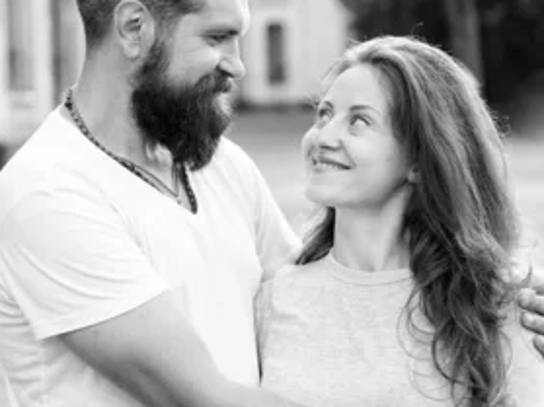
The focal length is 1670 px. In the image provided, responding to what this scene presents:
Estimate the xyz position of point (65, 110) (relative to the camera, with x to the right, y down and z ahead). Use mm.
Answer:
(-349, -158, 2803)

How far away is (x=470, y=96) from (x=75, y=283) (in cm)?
77

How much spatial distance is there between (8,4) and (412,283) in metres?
25.6

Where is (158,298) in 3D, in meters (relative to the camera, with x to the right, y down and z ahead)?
(-0.17, 0.14, 2.53)

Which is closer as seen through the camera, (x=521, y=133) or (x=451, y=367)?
(x=451, y=367)

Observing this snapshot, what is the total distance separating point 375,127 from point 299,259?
30 centimetres

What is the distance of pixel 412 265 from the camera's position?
112 inches

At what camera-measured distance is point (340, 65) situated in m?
2.92

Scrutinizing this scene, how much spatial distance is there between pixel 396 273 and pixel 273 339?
23 cm

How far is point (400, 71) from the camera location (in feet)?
9.14

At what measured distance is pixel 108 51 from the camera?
9.05 feet

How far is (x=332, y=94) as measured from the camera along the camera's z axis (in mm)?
2846

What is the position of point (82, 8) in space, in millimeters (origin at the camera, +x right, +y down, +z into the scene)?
(-316, -326, 2774)

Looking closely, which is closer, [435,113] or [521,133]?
[435,113]

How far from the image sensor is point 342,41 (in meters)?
63.1

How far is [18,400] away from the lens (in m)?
2.77

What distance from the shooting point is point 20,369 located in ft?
8.90

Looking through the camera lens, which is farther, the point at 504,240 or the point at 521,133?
the point at 521,133

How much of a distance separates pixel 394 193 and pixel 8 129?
80.0 feet

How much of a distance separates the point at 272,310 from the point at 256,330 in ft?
0.16

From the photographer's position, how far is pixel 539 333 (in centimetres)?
279
